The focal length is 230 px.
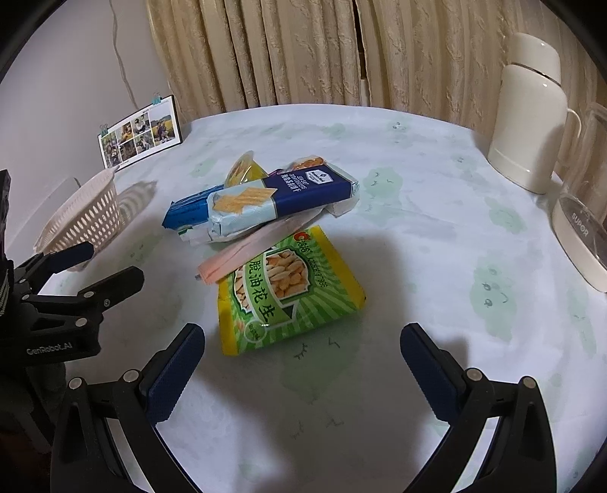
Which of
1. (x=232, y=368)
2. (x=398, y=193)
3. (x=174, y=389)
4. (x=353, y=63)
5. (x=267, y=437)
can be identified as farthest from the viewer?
(x=353, y=63)

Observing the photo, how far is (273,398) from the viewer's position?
112mm

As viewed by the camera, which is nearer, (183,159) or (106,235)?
(106,235)

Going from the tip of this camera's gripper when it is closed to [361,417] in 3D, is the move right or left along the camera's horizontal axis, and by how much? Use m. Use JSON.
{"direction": "right", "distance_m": 0.030}

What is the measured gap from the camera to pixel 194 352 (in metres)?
0.094

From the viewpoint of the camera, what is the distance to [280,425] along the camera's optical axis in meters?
0.100

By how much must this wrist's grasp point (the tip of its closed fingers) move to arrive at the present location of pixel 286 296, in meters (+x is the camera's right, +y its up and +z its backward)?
(-0.010, 0.014, -0.007)

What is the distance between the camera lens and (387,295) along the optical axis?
0.478 ft

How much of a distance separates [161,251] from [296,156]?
0.216 metres

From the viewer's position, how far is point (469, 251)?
6.25 inches

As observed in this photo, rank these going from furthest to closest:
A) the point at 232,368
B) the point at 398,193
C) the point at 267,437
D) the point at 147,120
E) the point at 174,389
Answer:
the point at 147,120 → the point at 398,193 → the point at 232,368 → the point at 267,437 → the point at 174,389

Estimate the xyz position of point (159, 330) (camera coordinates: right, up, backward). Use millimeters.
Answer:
(-109, -56, -149)

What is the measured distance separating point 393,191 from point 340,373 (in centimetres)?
18.5

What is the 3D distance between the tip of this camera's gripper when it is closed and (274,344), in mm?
25

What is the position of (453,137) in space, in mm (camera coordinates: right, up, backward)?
(276, 219, -318)

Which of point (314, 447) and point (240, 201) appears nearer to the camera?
point (314, 447)

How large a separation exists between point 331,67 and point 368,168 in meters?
0.682

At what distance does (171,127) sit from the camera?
0.461 meters

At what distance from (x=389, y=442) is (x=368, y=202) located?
197mm

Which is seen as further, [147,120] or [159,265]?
[147,120]

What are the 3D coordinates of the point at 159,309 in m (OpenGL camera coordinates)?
(-0.116, -0.042, -0.161)

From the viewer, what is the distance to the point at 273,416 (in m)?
0.104

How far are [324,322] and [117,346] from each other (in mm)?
172

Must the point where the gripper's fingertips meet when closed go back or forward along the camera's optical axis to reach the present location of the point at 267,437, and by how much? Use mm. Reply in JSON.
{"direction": "back", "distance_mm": 34}

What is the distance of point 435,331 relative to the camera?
12.3cm

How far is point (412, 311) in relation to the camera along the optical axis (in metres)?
0.135

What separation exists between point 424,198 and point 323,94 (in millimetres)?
732
